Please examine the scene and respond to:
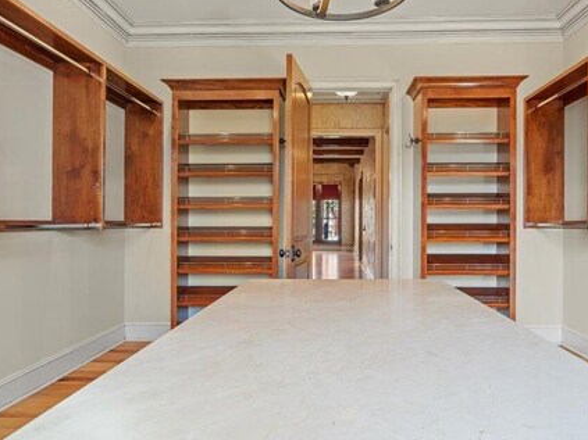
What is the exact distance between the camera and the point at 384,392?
683mm

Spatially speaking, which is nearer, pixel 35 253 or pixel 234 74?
pixel 35 253

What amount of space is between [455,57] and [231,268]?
2.53 m

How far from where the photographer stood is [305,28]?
3.40m

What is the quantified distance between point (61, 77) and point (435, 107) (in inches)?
104

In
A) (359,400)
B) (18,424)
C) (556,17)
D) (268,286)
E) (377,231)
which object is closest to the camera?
(359,400)

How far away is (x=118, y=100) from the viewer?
3314mm

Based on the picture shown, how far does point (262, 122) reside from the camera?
3559 mm

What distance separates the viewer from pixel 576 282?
3.16m

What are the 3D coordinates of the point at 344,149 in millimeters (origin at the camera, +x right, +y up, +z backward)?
(1006, 1404, -8140)

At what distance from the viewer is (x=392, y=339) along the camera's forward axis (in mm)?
978

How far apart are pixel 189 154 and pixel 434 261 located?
2.20 meters

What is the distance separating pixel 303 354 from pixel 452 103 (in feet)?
9.39

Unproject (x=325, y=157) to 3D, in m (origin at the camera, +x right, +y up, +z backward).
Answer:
(0.77, 1.47, -9.69)

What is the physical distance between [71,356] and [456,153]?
3.26 metres

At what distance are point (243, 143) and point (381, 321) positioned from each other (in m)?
2.34

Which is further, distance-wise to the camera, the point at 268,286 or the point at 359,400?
the point at 268,286

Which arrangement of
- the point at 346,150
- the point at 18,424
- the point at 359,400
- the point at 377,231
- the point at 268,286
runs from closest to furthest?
1. the point at 359,400
2. the point at 268,286
3. the point at 18,424
4. the point at 377,231
5. the point at 346,150

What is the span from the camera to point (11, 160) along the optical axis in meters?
2.50

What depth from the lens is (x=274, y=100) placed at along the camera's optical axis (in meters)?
3.09

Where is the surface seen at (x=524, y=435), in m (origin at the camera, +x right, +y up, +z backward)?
(0.30, -0.28, -0.53)

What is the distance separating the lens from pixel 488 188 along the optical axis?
3.31 meters

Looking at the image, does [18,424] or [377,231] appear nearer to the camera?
[18,424]
